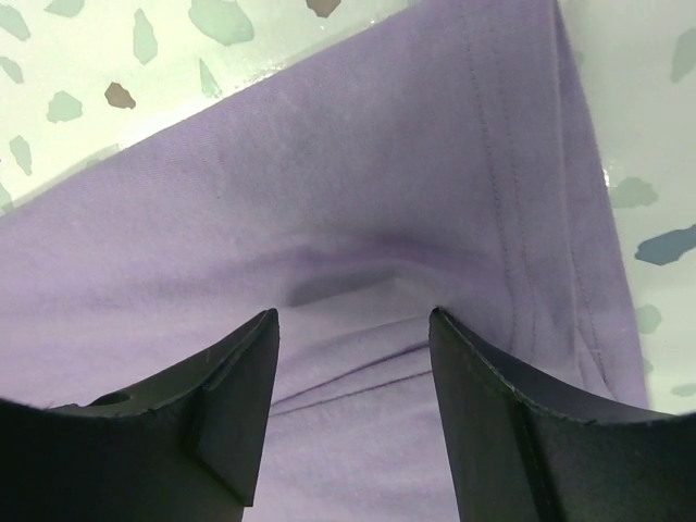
- State the distance between the gripper fingertips and the cloth near (417, 171).
A: 5.4 centimetres
B: 9.4 centimetres
- A
